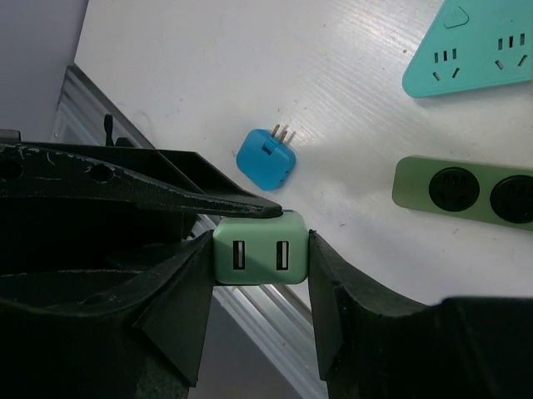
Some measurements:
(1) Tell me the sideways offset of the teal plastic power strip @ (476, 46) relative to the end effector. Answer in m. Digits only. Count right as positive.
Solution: +0.155
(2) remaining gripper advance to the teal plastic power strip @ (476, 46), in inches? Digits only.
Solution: 6.3
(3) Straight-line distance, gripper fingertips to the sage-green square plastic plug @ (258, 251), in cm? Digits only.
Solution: 1.7
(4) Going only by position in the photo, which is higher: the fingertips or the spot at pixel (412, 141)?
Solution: the spot at pixel (412, 141)
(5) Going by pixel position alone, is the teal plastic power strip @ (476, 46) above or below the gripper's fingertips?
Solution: above
